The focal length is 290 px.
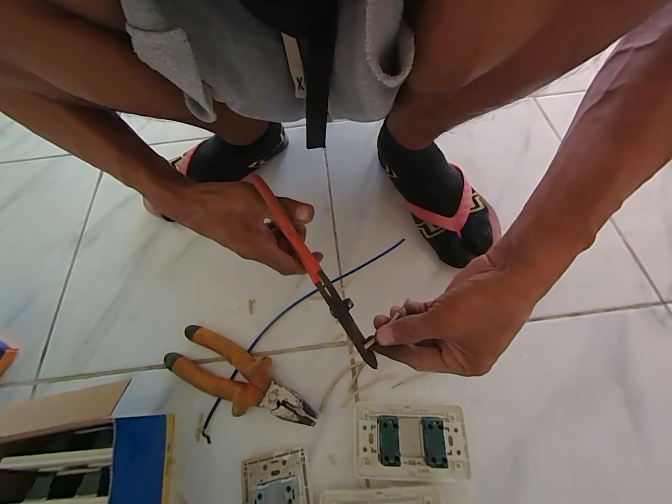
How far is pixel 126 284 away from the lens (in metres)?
0.420

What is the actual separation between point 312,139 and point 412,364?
10.93 inches

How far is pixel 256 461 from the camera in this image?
30.9cm

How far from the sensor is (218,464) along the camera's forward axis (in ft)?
1.029

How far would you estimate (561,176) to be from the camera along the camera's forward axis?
0.740 feet

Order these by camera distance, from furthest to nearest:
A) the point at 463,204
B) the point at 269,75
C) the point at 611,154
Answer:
the point at 463,204 > the point at 269,75 > the point at 611,154

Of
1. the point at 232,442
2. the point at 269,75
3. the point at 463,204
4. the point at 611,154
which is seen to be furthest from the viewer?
the point at 463,204

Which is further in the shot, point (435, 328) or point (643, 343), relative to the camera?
point (643, 343)

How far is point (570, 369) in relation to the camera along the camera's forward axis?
13.59 inches

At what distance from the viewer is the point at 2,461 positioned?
0.865 feet

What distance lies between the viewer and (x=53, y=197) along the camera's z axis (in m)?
0.488

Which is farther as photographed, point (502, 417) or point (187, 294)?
point (187, 294)

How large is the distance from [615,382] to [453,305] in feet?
0.927

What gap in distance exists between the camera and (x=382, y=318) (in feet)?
0.878

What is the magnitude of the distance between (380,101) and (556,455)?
0.401 metres

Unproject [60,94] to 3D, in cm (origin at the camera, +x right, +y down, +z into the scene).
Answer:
(-20.4, -11.6, 21.7)

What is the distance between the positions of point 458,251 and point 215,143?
1.275ft

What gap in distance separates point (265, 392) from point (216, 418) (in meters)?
0.066

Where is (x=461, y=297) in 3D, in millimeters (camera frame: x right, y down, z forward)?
(95, 35, 222)

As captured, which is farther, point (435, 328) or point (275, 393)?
point (275, 393)

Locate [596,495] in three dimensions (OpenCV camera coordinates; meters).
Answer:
(0.263, 0.246, 0.297)

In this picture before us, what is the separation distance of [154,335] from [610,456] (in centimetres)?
54.4

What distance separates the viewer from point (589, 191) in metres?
0.207
